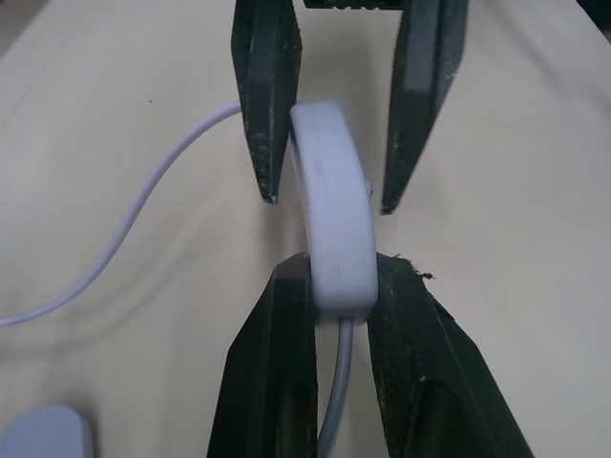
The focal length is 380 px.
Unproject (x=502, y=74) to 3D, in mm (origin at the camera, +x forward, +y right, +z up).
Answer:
(197, 104, 83)

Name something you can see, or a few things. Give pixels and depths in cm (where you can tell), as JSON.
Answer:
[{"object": "small white oblong inline switch", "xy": [332, 224], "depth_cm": 7.7}, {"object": "thin white cord", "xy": [138, 206]}]

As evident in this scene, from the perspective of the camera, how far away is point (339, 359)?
81mm

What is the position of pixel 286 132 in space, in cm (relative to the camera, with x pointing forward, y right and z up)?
(10.4, -0.5, 2.7)

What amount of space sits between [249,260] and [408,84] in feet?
0.344

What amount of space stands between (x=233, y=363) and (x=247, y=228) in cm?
11.3

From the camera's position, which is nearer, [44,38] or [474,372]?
[474,372]

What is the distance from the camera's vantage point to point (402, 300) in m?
0.070

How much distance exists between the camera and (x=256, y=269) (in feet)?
0.534

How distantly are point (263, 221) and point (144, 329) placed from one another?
0.069 metres

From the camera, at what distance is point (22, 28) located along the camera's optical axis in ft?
1.194

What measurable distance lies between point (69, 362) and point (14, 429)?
31 mm

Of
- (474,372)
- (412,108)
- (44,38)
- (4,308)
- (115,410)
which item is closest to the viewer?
(474,372)

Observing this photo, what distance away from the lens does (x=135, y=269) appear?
6.88 inches

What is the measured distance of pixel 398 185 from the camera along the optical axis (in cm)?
8.5

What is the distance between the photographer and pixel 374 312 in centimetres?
7.9

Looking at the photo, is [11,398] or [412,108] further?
[11,398]

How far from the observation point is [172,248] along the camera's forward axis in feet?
0.581
